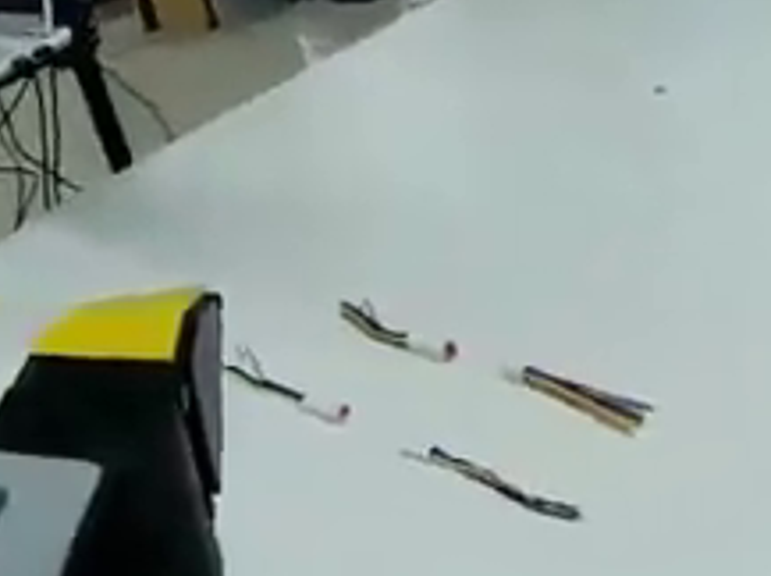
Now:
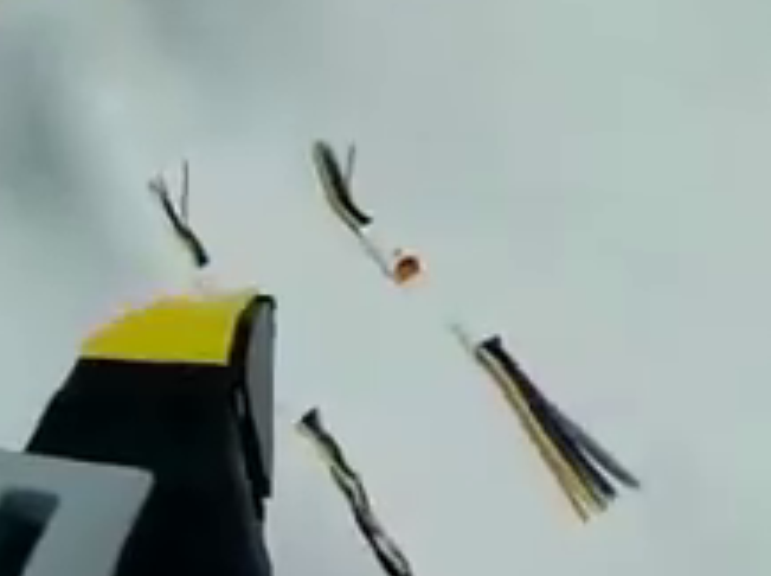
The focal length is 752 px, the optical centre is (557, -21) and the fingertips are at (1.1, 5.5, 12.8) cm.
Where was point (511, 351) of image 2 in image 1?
[541, 370]
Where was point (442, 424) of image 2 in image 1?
[515, 442]
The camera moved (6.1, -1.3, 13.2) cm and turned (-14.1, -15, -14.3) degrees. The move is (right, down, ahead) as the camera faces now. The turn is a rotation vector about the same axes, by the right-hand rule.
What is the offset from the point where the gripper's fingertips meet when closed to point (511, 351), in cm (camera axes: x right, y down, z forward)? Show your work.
Match in image 1: (541, 370)
Lens distortion: too large to triangulate
Depth ≈ 21.7 cm
Right of the camera ≈ -1.4 cm
Down from the camera ≈ 11.8 cm
From the fingertips = (right, down, depth) − fingertips = (-1.4, 11.8, 21.7) − (1.1, 5.5, 12.8) = (-2.5, 6.3, 8.9) cm
If I closed now, would that point be between the fingertips? no
